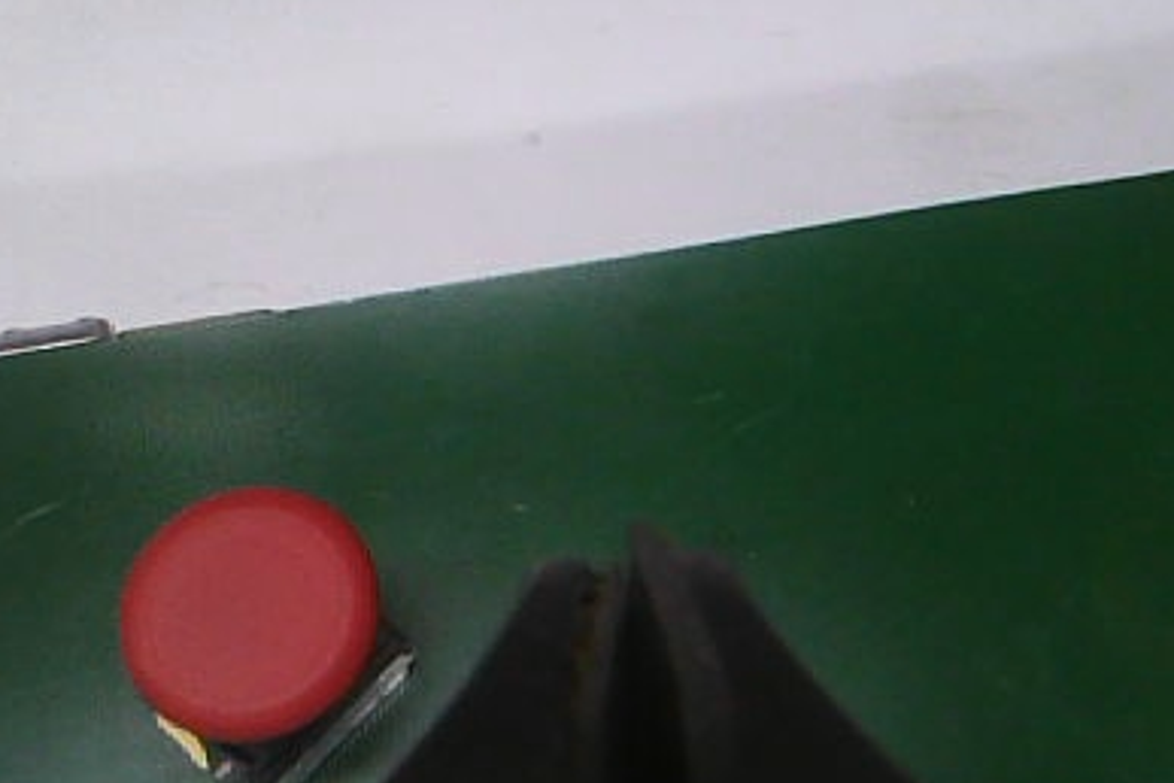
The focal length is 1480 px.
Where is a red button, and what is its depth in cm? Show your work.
Location: (250, 605)
Edges: (122, 616), (377, 616)
Size in pixels = 377 − 122 = 255 px
True size ≈ 4.0 cm
Depth = focal length × true size ÷ size in pixels = 1480 × 4.0 ÷ 255 = 23.2 cm
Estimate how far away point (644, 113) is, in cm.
42.2
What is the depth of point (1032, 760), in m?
0.297
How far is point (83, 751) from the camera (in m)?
0.282
